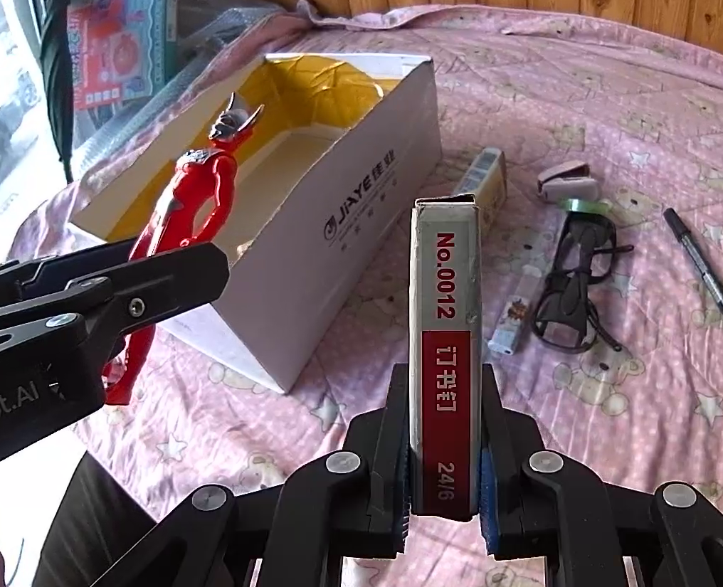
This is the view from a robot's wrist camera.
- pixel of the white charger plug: White charger plug not visible
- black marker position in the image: column 699, row 260
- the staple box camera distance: 8.9 centimeters
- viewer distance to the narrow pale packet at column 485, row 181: 34.9 centimeters
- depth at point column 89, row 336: 7.5 centimeters
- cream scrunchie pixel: Cream scrunchie not visible
